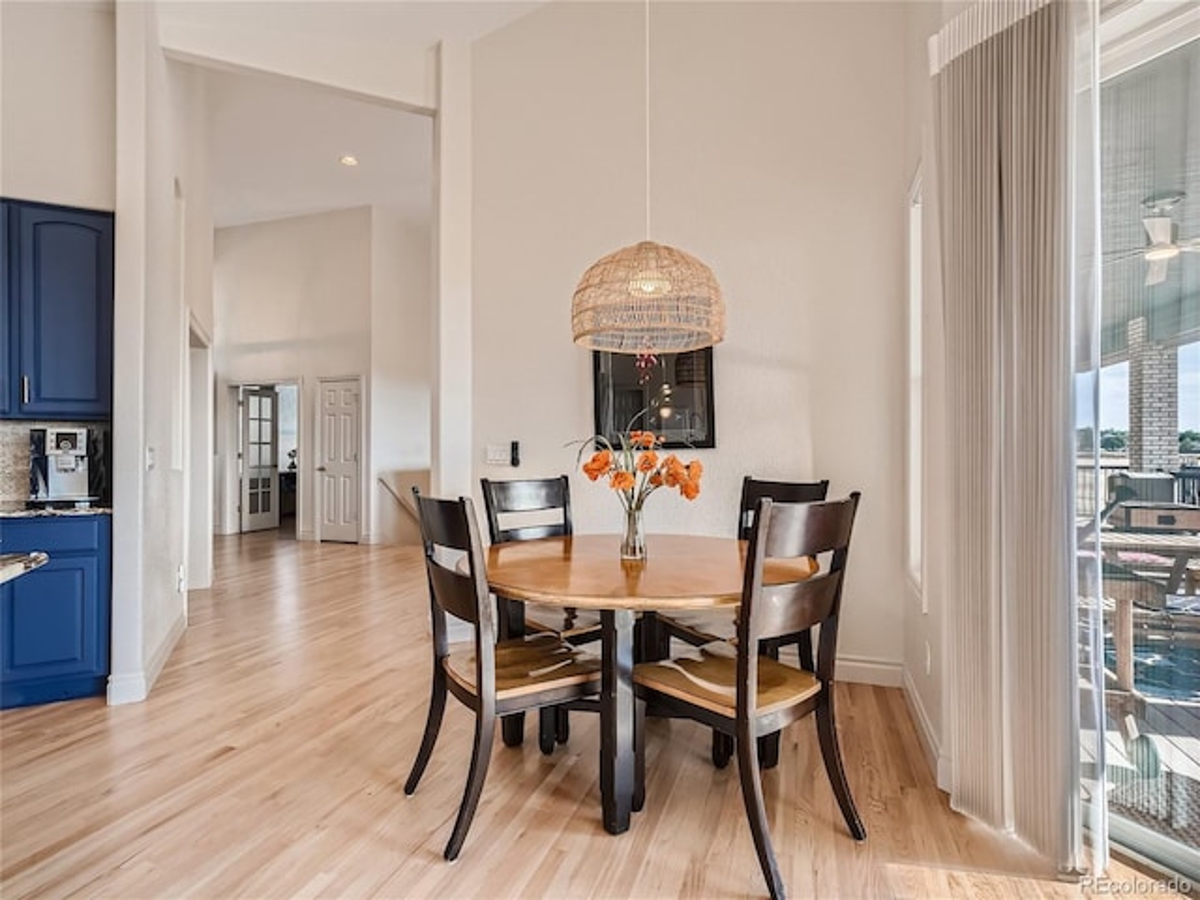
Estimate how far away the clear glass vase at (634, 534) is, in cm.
236.8
